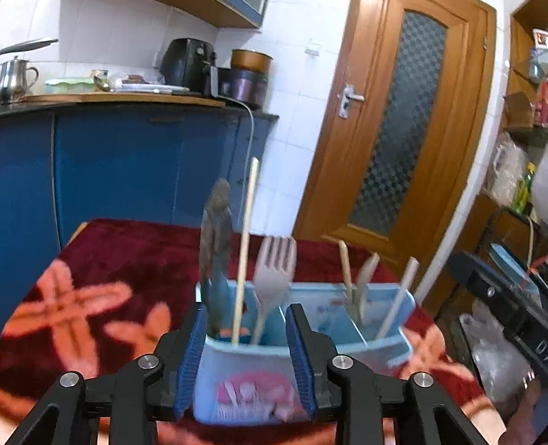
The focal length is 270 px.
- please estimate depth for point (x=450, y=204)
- About 127.0 cm from the camera.
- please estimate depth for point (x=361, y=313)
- About 21.7 cm from the camera.
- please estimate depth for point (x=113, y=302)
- About 25.4 cm from the camera.
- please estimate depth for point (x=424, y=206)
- About 132.6 cm from the camera.
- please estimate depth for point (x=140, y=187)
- About 75.3 cm from the camera.
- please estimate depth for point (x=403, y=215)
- About 138.2 cm from the camera.
